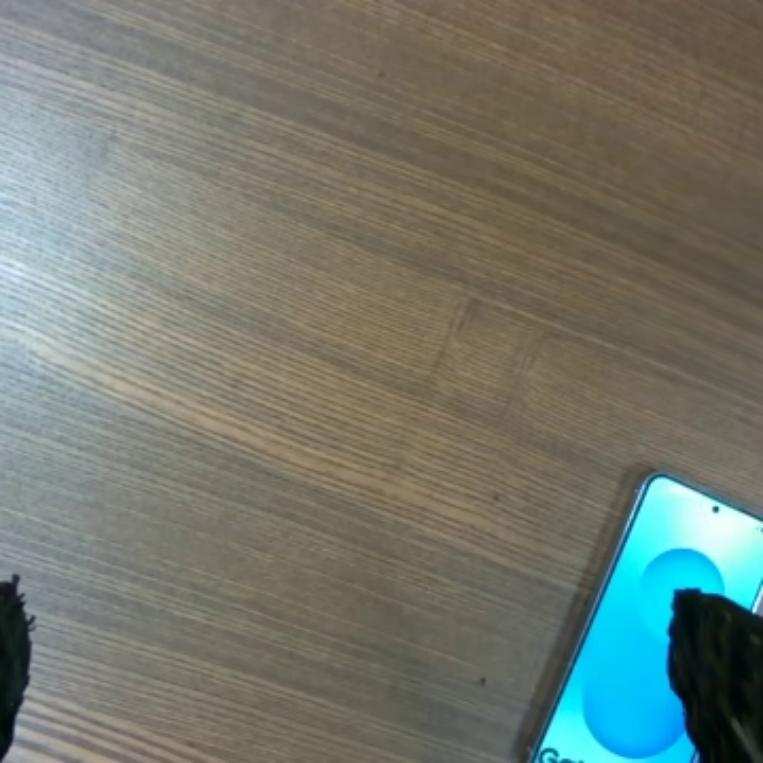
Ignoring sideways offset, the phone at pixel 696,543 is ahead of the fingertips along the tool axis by 17.2 centimetres.
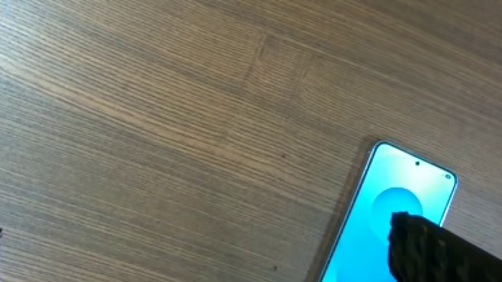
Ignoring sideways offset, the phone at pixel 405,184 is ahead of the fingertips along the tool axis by 17.2 centimetres.
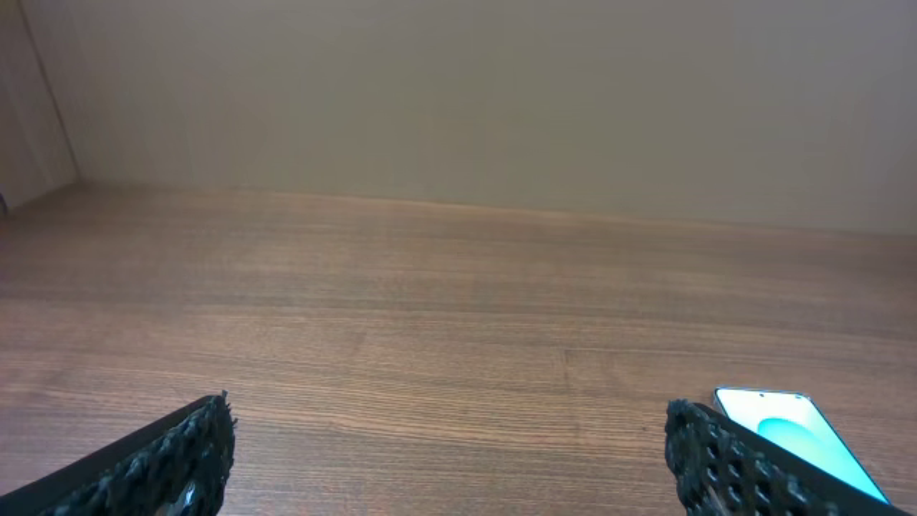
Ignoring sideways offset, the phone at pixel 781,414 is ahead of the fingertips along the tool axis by 17.3 centimetres.
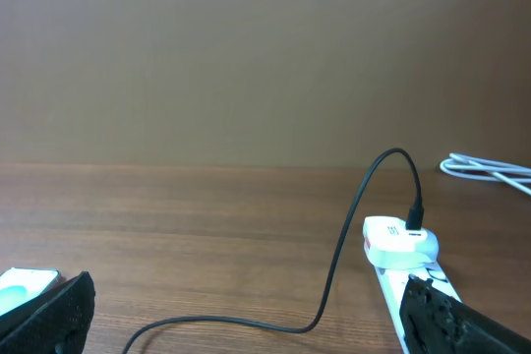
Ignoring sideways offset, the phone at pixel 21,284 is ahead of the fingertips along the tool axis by 19.2 centimetres.
